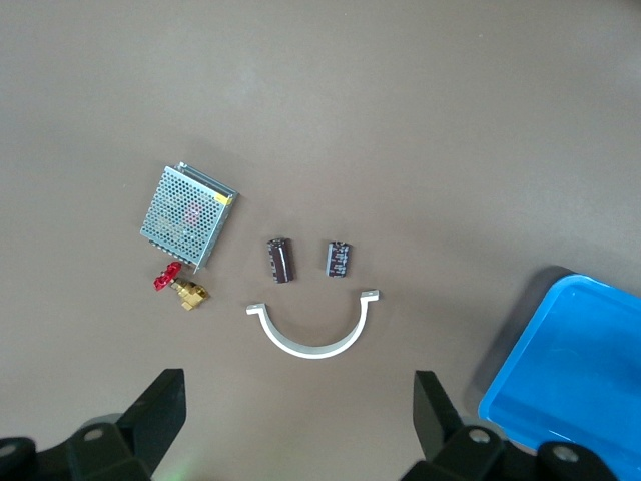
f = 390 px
i need the depth for point (510, 200)
Tell me briefly.
Estimated at 21.0 in.
How far away does point (155, 318) sit from the point where this was shot? Answer in a sentence.
It's 24.8 in away.
Depth of point (47, 26) from the viewer? Answer in a sentence.
That's 21.6 in.
Which object has the greater depth, point (48, 213) or point (534, 59)? Tell me briefly.
Probably point (48, 213).
